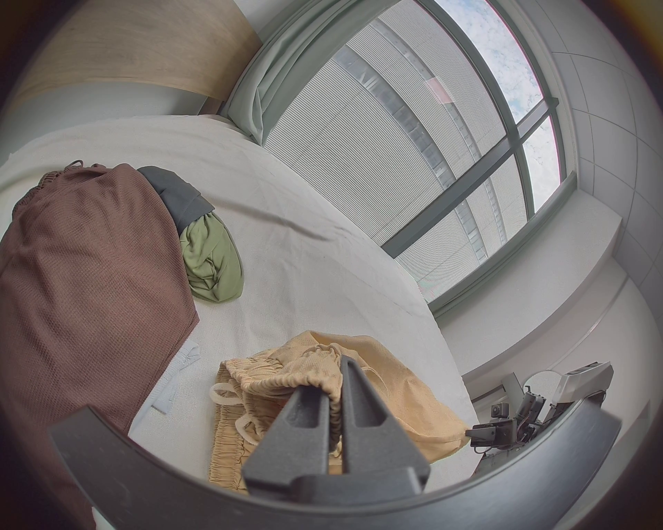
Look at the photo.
Q: How far is pixel [312, 174] to pixel [289, 158]?
(A) 184 millimetres (B) 337 millimetres
A: A
Q: Tell me the distance from the viewpoint to pixel [312, 174].
(A) 1921 millimetres (B) 3359 millimetres (C) 628 millimetres (D) 1098 millimetres
A: D
Q: Pixel [358, 284] and pixel [325, 241]: distance?
(A) 98 millimetres (B) 187 millimetres
A: B
